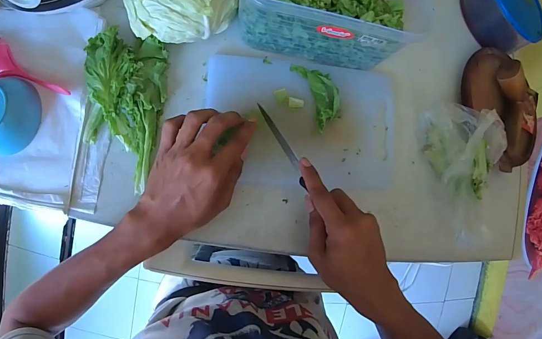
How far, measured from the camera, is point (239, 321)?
0.32 metres

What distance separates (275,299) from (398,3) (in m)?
0.38

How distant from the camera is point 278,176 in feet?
1.31

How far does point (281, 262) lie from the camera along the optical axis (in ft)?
1.70

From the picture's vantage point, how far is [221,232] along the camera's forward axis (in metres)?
0.39

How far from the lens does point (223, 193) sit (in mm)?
335

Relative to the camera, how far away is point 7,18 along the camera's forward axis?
0.33 metres

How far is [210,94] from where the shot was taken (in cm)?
38.1

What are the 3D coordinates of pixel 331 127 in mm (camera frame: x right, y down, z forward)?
(74, -50, 409)

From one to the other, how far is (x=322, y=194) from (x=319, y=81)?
142 mm

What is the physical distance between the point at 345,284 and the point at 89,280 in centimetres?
26.1

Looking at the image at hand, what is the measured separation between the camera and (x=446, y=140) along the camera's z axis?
1.340 feet

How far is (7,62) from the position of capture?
322 mm

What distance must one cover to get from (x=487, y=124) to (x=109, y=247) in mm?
456

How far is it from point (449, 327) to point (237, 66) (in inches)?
77.02

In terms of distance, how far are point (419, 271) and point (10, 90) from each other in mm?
1745

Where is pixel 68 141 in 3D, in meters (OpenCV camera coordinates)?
(-0.237, -0.031, 0.349)

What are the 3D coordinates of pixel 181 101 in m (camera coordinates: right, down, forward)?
(-0.103, -0.079, 0.382)
